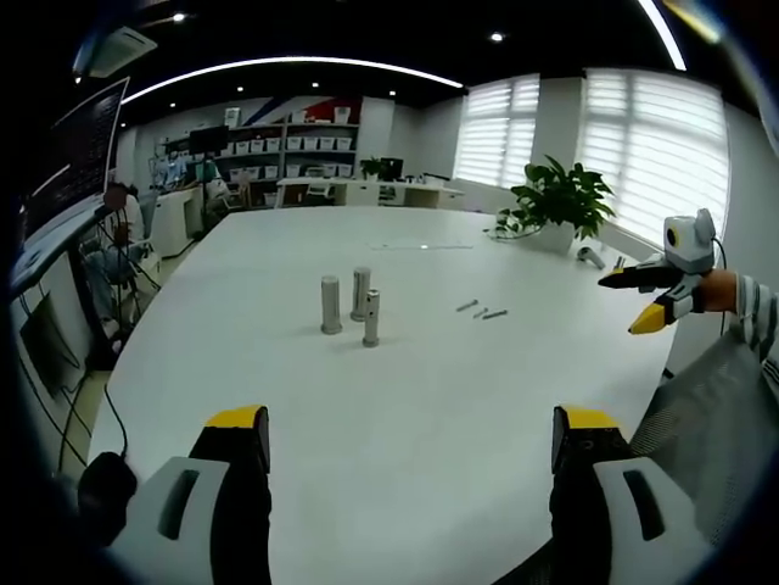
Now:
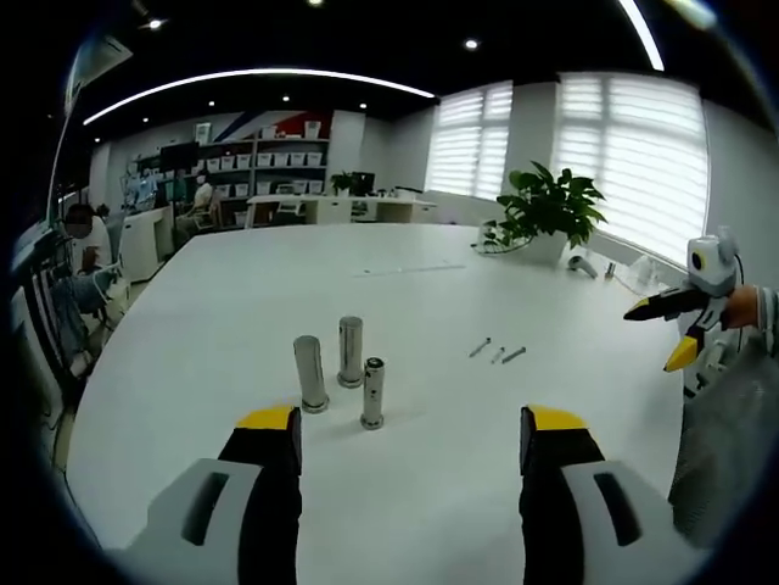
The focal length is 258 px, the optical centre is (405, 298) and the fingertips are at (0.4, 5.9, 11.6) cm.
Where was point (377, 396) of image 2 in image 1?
[374, 316]
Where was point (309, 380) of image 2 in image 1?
[329, 312]
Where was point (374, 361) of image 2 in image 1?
[374, 293]
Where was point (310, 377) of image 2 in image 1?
[330, 309]
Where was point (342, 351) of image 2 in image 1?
[355, 294]
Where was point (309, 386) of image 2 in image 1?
[329, 316]
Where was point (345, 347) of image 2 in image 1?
[357, 291]
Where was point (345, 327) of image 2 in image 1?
[357, 274]
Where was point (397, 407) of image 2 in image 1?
[393, 336]
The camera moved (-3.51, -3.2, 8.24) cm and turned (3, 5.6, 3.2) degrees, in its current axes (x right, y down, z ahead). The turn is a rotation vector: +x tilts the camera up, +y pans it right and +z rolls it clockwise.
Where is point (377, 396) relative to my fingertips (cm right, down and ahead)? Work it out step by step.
In image 1: (374, 316)
Lens distortion: too large to triangulate
Depth ≈ 17.4 cm
Right of the camera ≈ -2.0 cm
Down from the camera ≈ 7.0 cm
Offset = (right, down, depth) - fingertips = (-2.0, 7.0, 17.4) - (0.4, 5.9, 11.6) = (-2.4, 1.1, 5.8) cm
Between the fingers? no
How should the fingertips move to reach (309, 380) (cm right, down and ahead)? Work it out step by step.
In image 1: (329, 312)
Lens distortion: too large to triangulate
Depth ≈ 18.0 cm
Right of the camera ≈ -7.3 cm
Down from the camera ≈ 6.3 cm
Offset = (right, down, depth) - fingertips = (-7.3, 6.3, 18.0) - (0.4, 5.9, 11.6) = (-7.7, 0.4, 6.4) cm
Between the fingers? no
